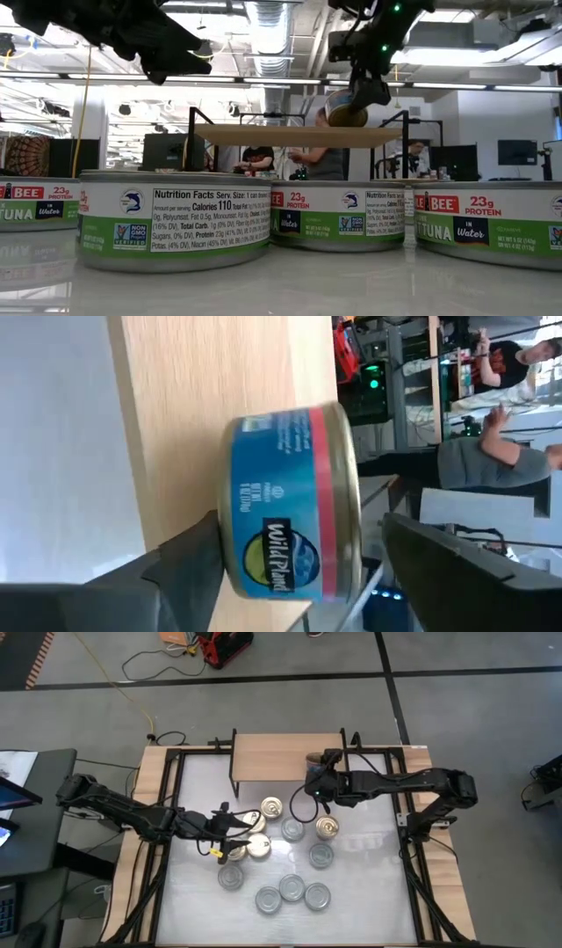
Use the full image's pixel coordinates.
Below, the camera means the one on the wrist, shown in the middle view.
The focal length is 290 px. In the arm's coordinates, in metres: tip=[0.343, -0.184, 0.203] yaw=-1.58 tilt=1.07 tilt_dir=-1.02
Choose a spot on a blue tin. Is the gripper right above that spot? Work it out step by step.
Blue tin: pixel (290, 499)
Where the gripper would land: (78, 516)
Offset right in the picture ≈ -0.022 m, ignoring height (the point only appears right of the landing spot because of the viewpoint)
Offset up in the picture ≈ 0.008 m
Picture right, in the arm's axes = (cos(yaw), sin(yaw)) = (cos(-1.58), sin(-1.58)) = (-0.009, -1.000)
Picture up, in the arm's axes = (-sin(yaw), cos(yaw)) = (1.000, -0.009)
Move = offset right * picture right + offset up * picture up = -0.022 * (-0.009, -1.000) + 0.008 * (1.000, -0.009) = (0.008, 0.022) m
New position = tip + move = (0.343, -0.184) + (0.008, 0.022) = (0.351, -0.162) m
Length of the move = sqrt(0.008^2 + 0.022^2) = 0.023 m
Lined up (within 0.02 m)? 0.023 >= 0.02, so no
